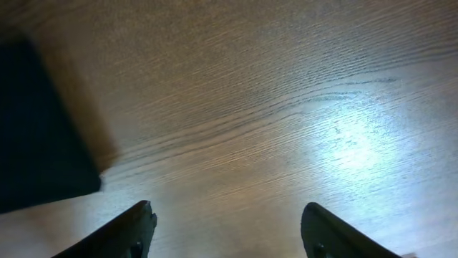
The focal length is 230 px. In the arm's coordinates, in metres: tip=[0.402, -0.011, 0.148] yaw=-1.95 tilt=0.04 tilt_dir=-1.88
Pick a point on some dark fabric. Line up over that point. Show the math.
Dark fabric: at (48, 170)
Where the gripper would land: (221, 98)
Error right in the image ≈ -0.203 m
Error up in the image ≈ -0.085 m
Image right, in the arm's axes = (cos(yaw), sin(yaw)) = (cos(-1.95), sin(-1.95)) = (-0.370, -0.929)
Image up, in the arm's axes = (-sin(yaw), cos(yaw)) = (0.929, -0.370)
Move = error right × image right + error up × image up = -0.203 × (-0.370, -0.929) + (-0.085) × (0.929, -0.370) = (-0.004, 0.220) m
Target = tip + move = (0.402, -0.011) + (-0.004, 0.220) = (0.398, 0.209) m
Length of the move = √((-0.004)² + 0.220²) = 0.220 m
Lined up before the move (within 0.02 m)? 0.220 ≥ 0.02, so no
